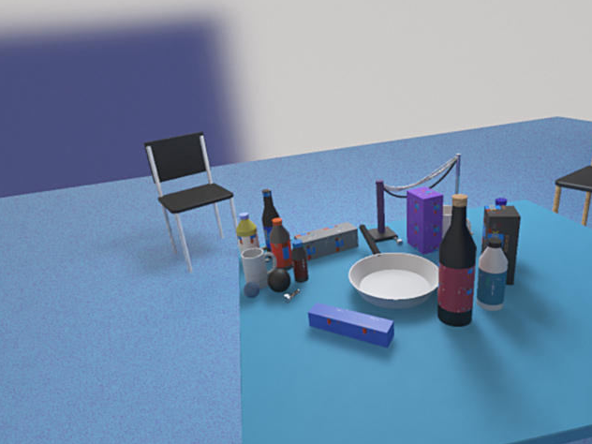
Prompt: Estimate how far from the lens the box near x=424, y=219 is. Report lengths in centimeters. Digits only.
Response: 117.0

Prompt: Which is the closer of the two, pixel x=576, y=252 or pixel x=468, y=256?
Response: pixel x=468, y=256

Prompt: how far away is the bottle near x=246, y=233 from the camera in this shot
Report lengths in centimeters. Digits only.
Response: 125.6

Prompt: Looking at this photo, would you say pixel x=120, y=279 is nearer to the camera than the mug near x=257, y=266? (yes/no)
Response: no

Prompt: How far back from pixel x=436, y=249 is pixel x=399, y=225 along the optical axis (centimeters)? Digits only.
Response: 21.6

Prompt: Quick one: depth of pixel x=459, y=291 (centimeters)? Digits only.
Response: 85.3

Prompt: Say the depth of pixel x=451, y=322. Report lengths in centimeters. Digits only.
Response: 88.9

